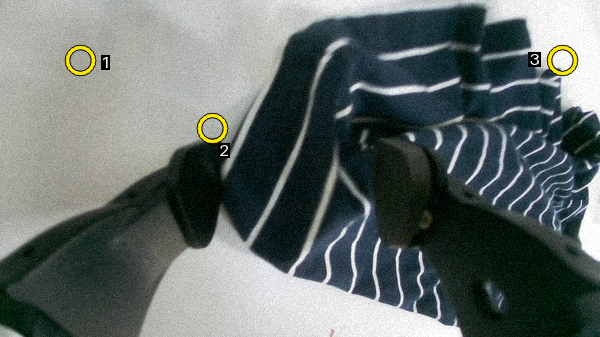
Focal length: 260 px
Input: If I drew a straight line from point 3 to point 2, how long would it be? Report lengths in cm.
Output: 39.4 cm
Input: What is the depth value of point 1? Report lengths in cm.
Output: 9.1 cm
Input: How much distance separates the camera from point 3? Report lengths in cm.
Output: 28.7 cm
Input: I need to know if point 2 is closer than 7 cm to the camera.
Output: no
